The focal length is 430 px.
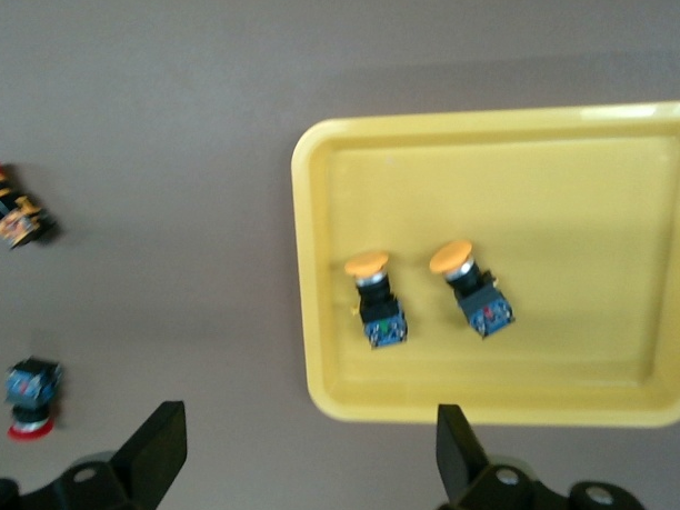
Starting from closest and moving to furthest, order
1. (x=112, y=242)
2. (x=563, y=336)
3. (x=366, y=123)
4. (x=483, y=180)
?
(x=366, y=123), (x=483, y=180), (x=563, y=336), (x=112, y=242)

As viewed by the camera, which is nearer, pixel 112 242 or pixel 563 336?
pixel 563 336

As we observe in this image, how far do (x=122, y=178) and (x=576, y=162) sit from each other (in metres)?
0.394

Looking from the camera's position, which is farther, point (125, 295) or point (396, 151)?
point (125, 295)

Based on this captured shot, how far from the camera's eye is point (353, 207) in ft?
1.231

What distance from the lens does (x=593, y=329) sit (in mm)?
376

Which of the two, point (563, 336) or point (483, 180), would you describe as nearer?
point (483, 180)

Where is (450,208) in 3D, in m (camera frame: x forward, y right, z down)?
(0.366, 0.094, -0.040)

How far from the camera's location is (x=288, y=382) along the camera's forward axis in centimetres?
42.7

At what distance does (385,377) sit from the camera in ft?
1.351

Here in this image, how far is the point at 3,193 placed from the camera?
387mm

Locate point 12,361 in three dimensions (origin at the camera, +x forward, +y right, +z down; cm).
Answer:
(46.1, -35.1, 11.5)

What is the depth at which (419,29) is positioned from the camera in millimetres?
336

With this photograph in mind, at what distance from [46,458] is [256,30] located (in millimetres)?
513

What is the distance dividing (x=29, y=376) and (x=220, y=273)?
22.6 centimetres

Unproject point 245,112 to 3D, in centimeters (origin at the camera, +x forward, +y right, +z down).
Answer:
(36.8, -8.1, -12.1)

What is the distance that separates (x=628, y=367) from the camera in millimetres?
381

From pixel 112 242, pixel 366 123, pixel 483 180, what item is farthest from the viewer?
pixel 112 242

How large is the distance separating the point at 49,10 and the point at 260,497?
509mm

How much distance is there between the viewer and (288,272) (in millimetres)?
398

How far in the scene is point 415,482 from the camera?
0.438m

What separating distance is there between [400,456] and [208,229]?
0.294 metres

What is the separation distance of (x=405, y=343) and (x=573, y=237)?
174 mm
